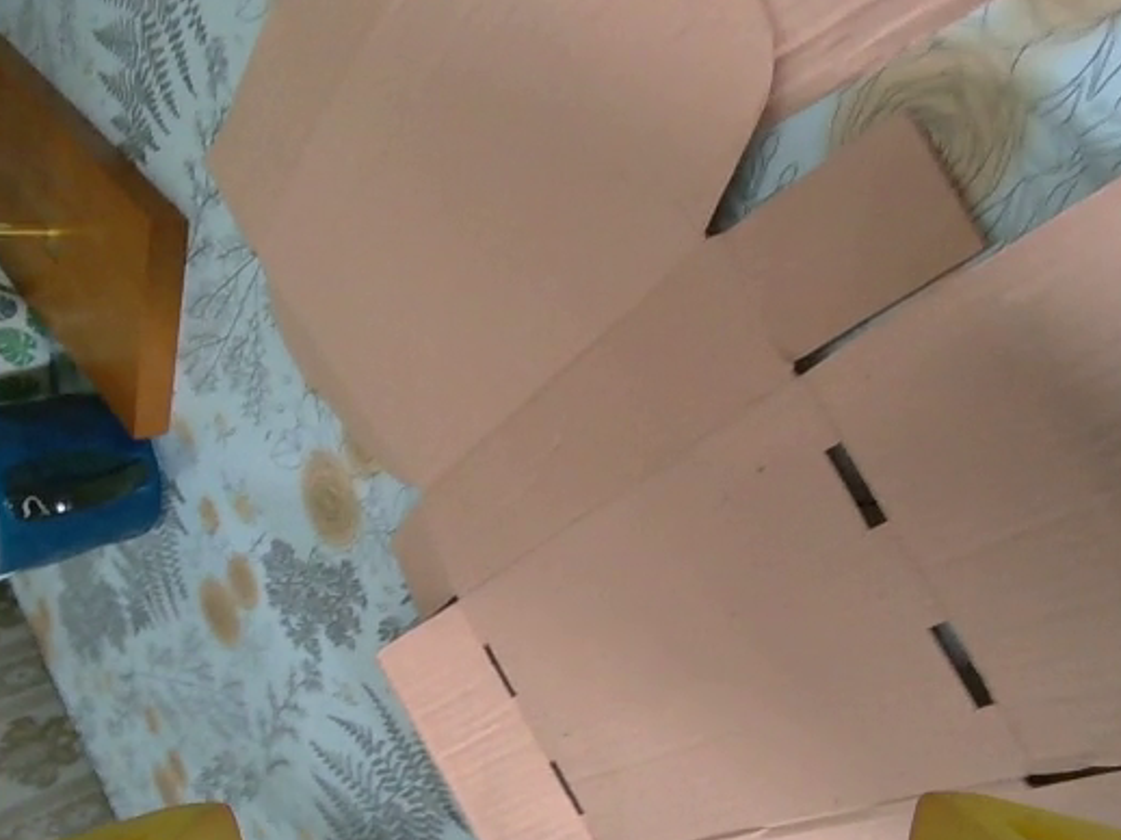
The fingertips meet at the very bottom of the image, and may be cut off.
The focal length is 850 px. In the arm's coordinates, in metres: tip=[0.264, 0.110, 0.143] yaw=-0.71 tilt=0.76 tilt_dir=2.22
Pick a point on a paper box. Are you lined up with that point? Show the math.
Paper box: at (769, 605)
Where the gripper would land, going straight down: (969, 551)
Error right in the image ≈ -0.044 m
Error up in the image ≈ -0.024 m
Image right, in the arm's axes = (cos(yaw), sin(yaw)) = (cos(-0.71), sin(-0.71)) = (0.758, -0.652)
Image up, in the arm's axes = (-sin(yaw), cos(yaw)) = (0.652, 0.758)
Move = error right × image right + error up × image up = -0.044 × (0.758, -0.652) + (-0.024) × (0.652, 0.758) = (-0.049, 0.010) m
New position = tip + move = (0.264, 0.110) + (-0.049, 0.010) = (0.215, 0.120) m
Distance to move = √((-0.049)² + 0.010²) = 0.050 m
Lined up (within 0.02 m)? 0.050 ≥ 0.02, so no
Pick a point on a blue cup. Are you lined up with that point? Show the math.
Blue cup: at (44, 479)
Where the gripper would land, going straight down: (969, 551)
Error right in the image ≈ -0.398 m
Error up in the image ≈ -0.034 m, ignoring height (the point only appears above the landing spot because of the viewpoint)
Image right, in the arm's axes = (cos(yaw), sin(yaw)) = (cos(-0.71), sin(-0.71)) = (0.758, -0.652)
Image up, in the arm's axes = (-sin(yaw), cos(yaw)) = (0.652, 0.758)
Move = error right × image right + error up × image up = -0.398 × (0.758, -0.652) + (-0.034) × (0.652, 0.758) = (-0.324, 0.234) m
New position = tip + move = (0.264, 0.110) + (-0.324, 0.234) = (-0.060, 0.344) m
Distance to move = √((-0.324)² + 0.234²) = 0.400 m
Lined up (within 0.02 m)? 0.400 ≥ 0.02, so no
